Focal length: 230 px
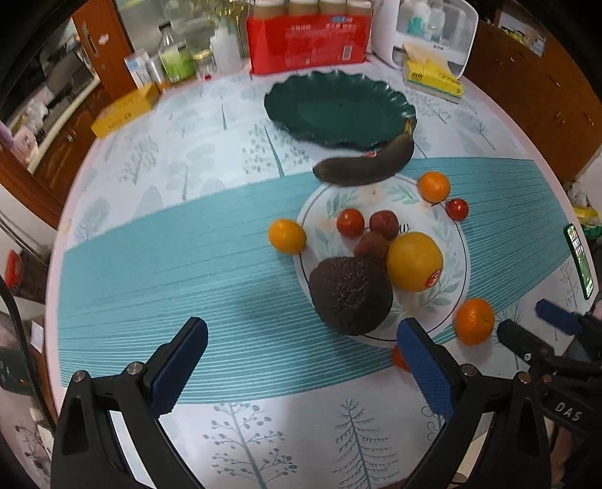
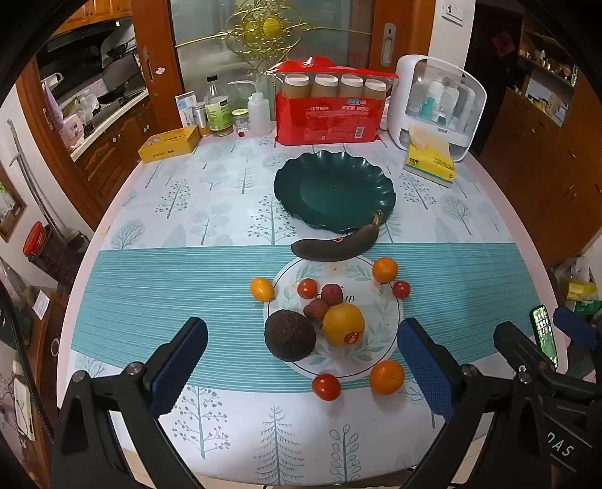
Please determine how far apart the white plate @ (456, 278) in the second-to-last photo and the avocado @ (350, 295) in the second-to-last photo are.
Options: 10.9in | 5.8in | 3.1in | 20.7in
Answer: 5.8in
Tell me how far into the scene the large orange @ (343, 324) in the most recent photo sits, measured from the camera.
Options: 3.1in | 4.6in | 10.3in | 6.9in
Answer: 10.3in
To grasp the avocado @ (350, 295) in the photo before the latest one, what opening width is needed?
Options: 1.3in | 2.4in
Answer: 2.4in
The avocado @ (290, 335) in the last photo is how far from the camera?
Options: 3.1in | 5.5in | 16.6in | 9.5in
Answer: 9.5in
